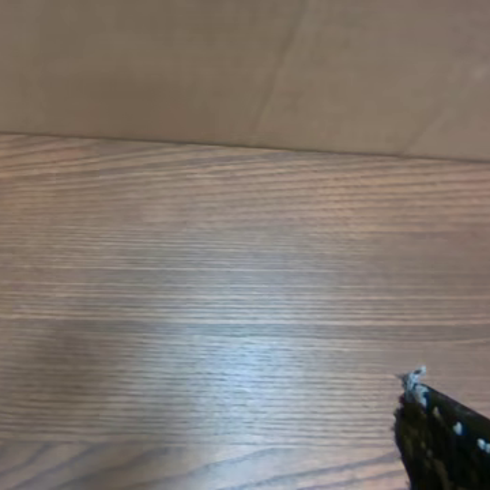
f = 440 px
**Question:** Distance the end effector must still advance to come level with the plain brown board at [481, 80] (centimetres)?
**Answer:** 27.5 cm

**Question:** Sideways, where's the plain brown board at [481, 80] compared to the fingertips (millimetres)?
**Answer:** Right 217 mm

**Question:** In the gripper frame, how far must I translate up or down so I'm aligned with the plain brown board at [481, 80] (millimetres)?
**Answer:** Up 39 mm

